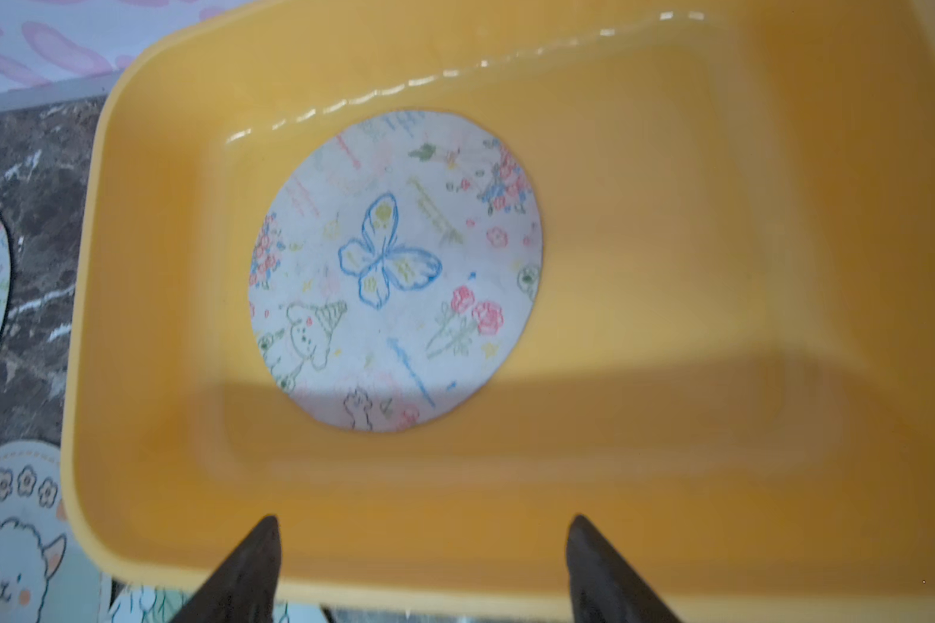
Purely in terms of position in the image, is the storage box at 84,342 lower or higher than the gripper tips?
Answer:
In the image, the storage box at 84,342 appears higher than the gripper tips.
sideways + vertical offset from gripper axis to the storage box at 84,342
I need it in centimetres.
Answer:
Aligning the claw with the storage box at 84,342 in the gripper's frame takes 16.8 centimetres left and 2.9 centimetres down.
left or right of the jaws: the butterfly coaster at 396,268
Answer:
Relative to the gripper, the butterfly coaster at 396,268 is on the left.
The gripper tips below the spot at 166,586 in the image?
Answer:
No.
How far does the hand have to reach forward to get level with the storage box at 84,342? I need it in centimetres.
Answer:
To be level with the storage box at 84,342, the gripper must still advance 9.5 centimetres.
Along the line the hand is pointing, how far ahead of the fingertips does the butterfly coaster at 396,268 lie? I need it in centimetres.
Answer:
Only counting the approach direction, the butterfly coaster at 396,268 is forward of the fingertip plane by 12.9 centimetres.
